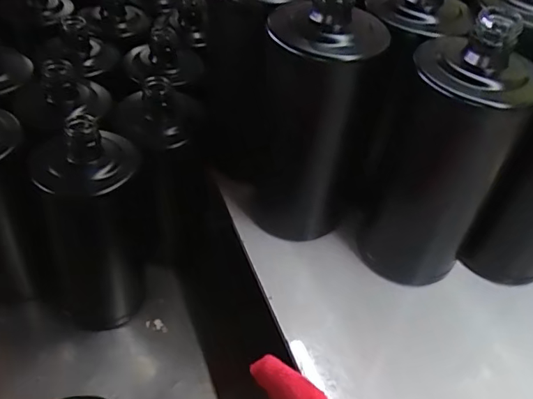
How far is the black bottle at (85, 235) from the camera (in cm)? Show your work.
Edges: (71, 115), (128, 321)
Real span ~ 18.0 cm
Span in pixels = sqrt((128 - 71)**2 + (321 - 115)**2) = 214 px
Focal length ~ 500 px
Distance from the camera = focal length * real span / span in pixels = 500 * 18.0 / 214 = 42.1 cm
